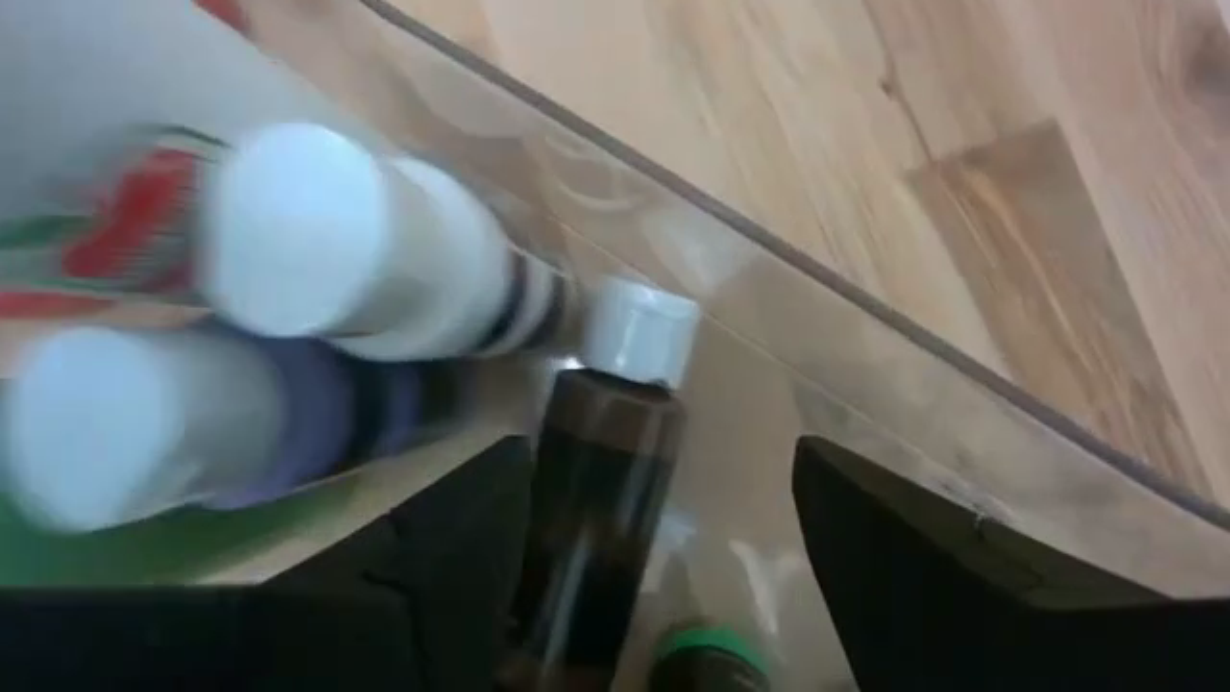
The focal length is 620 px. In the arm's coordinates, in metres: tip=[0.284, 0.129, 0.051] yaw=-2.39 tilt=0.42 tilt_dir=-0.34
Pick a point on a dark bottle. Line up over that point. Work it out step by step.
Dark bottle: pixel (612, 421)
Where the gripper would land: (703, 425)
Offset right in the picture ≈ -0.016 m
Offset up in the picture ≈ 0.004 m
Picture right, in the arm's axes = (cos(yaw), sin(yaw)) = (cos(-2.39), sin(-2.39)) = (-0.731, -0.683)
Picture up, in the arm's axes = (-sin(yaw), cos(yaw)) = (0.683, -0.731)
Move = offset right × picture right + offset up × picture up = -0.016 × (-0.731, -0.683) + 0.004 × (0.683, -0.731) = (0.014, 0.008) m
New position = tip + move = (0.284, 0.129) + (0.014, 0.008) = (0.298, 0.137) m
Distance to move = √(0.014² + 0.008²) = 0.016 m
Lined up before moving (within 0.02 m)? 0.016 < 0.02, so yes
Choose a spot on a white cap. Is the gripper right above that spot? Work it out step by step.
White cap: pixel (642, 320)
Where the gripper would land: (703, 425)
Offset right in the picture ≈ -0.012 m
Offset up in the picture ≈ 0.027 m
Picture right, in the arm's axes = (cos(yaw), sin(yaw)) = (cos(-2.39), sin(-2.39)) = (-0.731, -0.683)
Picture up, in the arm's axes = (-sin(yaw), cos(yaw)) = (0.683, -0.731)
Move = offset right × picture right + offset up × picture up = -0.012 × (-0.731, -0.683) + 0.027 × (0.683, -0.731) = (0.027, -0.012) m
New position = tip + move = (0.284, 0.129) + (0.027, -0.012) = (0.311, 0.117) m
Distance to move = √(0.027² + (-0.012)²) = 0.030 m
Lined up (within 0.02 m)? 0.030 ≥ 0.02, so no
